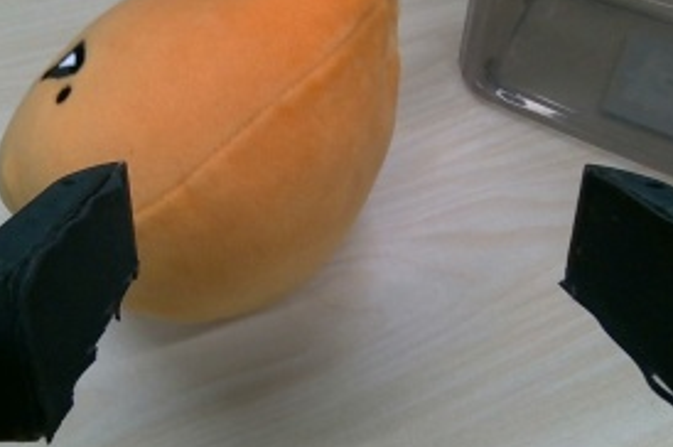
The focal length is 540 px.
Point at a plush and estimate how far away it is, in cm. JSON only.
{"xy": [222, 84], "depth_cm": 13.3}
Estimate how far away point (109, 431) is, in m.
0.186
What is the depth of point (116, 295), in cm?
8.4
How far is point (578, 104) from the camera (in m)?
0.272
